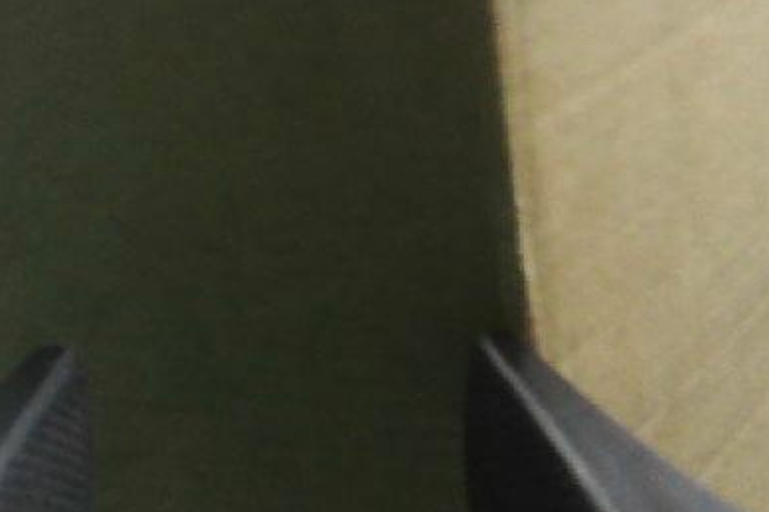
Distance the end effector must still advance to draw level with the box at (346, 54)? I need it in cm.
1.0
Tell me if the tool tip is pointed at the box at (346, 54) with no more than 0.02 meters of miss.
no
